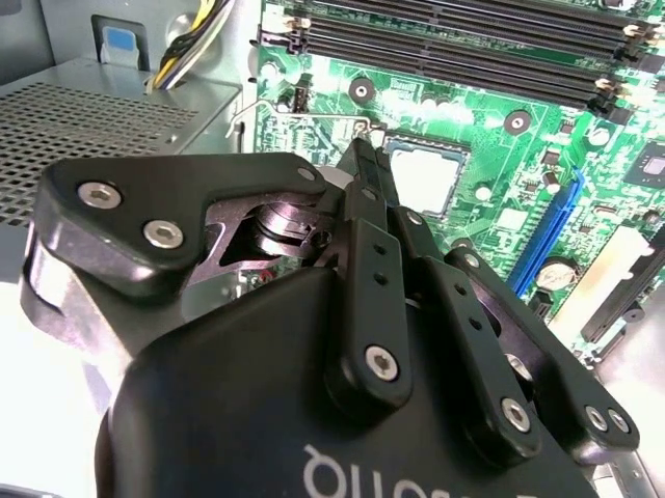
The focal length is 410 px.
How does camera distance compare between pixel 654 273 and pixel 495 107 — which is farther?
pixel 654 273

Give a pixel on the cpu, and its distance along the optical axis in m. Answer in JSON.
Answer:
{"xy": [426, 176], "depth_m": 0.210}

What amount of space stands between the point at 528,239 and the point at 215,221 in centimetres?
19.3

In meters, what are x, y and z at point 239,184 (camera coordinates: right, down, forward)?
(-0.022, -0.015, 0.100)

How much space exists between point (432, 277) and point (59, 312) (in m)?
0.08

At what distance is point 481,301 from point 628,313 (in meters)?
0.19

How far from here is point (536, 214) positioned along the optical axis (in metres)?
0.22

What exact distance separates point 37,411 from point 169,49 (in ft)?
0.47

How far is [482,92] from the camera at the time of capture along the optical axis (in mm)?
188

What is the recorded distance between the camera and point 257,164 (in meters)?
0.11

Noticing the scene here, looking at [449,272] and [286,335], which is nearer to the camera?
[286,335]

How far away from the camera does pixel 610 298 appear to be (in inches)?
9.49

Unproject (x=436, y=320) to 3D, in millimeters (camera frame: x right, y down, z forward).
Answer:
(25, 17, 96)

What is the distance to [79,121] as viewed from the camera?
0.502ft

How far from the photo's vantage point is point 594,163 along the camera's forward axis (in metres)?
0.20

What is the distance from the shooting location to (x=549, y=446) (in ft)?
0.27

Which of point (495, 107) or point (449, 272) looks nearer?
point (449, 272)

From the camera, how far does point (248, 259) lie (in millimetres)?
112
